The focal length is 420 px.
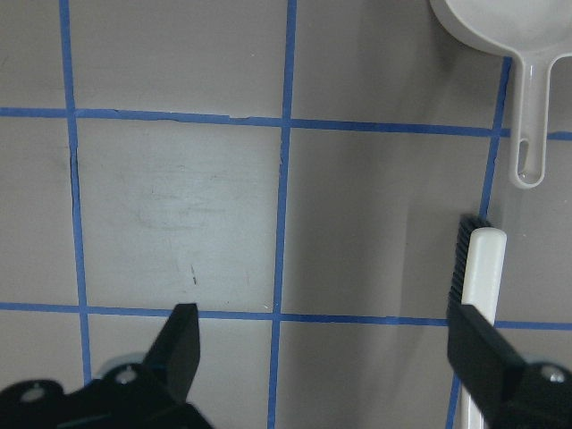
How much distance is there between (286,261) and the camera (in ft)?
1.659

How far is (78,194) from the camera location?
1.580ft

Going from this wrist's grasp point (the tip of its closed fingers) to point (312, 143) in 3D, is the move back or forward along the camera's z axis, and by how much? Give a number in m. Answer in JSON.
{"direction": "forward", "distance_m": 0.315}

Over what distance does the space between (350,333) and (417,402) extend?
137mm

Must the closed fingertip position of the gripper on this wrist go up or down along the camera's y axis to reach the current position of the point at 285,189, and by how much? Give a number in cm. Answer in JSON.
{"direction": "up", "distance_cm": 6.7}

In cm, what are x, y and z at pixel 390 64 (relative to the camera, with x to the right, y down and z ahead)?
(10.6, -16.2, 45.7)

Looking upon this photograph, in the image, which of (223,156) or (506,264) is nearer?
(223,156)

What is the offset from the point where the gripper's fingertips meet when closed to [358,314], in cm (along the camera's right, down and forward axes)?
(7.0, 8.8, 36.4)

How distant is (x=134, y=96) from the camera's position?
18.05 inches

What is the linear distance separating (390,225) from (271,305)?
0.175 metres

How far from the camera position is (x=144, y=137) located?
0.468 metres

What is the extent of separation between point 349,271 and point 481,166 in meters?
0.196

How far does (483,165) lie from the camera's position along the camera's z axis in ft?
1.589

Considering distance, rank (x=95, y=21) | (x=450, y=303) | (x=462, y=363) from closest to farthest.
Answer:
(x=462, y=363)
(x=95, y=21)
(x=450, y=303)

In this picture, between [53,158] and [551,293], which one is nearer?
[53,158]

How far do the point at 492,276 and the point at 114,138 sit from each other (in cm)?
44.2

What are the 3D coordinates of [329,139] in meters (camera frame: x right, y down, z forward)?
(0.041, -0.083, 0.474)

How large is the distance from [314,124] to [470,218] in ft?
0.711

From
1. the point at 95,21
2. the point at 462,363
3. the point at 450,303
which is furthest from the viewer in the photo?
the point at 450,303

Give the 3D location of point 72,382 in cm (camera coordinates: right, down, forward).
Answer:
(-28.4, 21.9, 53.6)

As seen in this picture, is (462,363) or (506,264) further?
(506,264)

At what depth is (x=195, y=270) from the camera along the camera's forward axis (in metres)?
0.506

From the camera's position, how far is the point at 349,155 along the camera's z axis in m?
0.478

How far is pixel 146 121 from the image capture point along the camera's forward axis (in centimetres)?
46.5

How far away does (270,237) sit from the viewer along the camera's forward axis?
49.8 centimetres

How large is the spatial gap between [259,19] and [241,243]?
0.250m

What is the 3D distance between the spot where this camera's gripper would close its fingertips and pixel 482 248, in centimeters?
34.3
